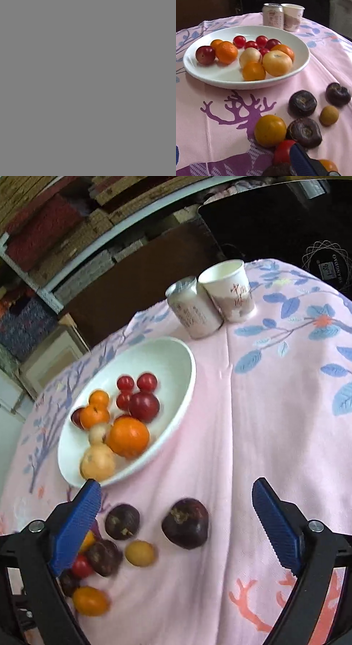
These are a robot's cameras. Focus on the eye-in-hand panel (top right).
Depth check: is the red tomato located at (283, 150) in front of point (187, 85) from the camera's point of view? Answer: yes
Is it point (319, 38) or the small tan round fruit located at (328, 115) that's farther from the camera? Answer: point (319, 38)
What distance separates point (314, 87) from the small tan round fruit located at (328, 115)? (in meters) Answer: approximately 0.076 m
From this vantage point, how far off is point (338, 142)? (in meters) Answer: approximately 0.172 m
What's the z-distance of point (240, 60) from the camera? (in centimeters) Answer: approximately 24.2 cm
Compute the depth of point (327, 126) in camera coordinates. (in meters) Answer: approximately 0.190 m
